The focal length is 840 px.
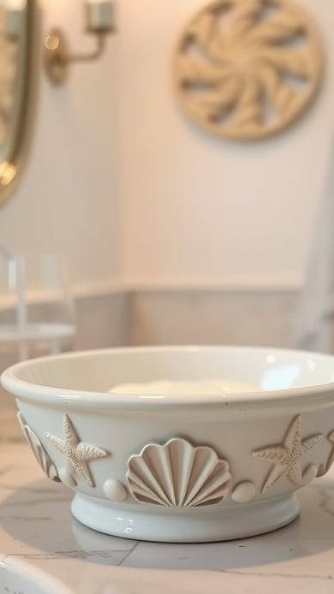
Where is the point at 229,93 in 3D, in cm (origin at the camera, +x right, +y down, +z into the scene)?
(11, -37, 153)

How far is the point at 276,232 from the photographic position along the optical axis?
1.56 m

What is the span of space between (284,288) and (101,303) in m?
0.33

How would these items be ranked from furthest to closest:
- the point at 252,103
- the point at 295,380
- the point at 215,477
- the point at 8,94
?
the point at 252,103 > the point at 8,94 > the point at 295,380 > the point at 215,477

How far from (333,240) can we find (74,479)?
0.88 metres

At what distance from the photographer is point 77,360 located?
2.78 ft

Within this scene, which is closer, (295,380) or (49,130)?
(295,380)

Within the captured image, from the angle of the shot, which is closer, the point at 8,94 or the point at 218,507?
the point at 218,507

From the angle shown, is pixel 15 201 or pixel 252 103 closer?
pixel 15 201

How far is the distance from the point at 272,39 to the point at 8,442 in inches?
34.7

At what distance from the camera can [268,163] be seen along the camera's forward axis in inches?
61.0

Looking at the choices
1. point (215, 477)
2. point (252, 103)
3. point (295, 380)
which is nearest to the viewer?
point (215, 477)

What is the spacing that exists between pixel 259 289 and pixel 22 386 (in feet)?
3.16

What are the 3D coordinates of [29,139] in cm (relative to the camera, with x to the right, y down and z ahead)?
(-21, -24, 127)

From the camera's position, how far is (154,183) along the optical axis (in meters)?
1.64

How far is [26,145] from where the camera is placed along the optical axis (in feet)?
4.13

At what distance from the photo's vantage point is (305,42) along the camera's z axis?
150 cm

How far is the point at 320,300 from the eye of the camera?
142 cm

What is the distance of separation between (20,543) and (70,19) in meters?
1.02

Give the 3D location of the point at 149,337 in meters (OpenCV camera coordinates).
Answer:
(-0.03, 0.08, 1.65)

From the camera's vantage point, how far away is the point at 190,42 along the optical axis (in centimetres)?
158

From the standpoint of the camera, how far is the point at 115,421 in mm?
602

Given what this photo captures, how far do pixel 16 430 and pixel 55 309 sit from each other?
0.54 feet
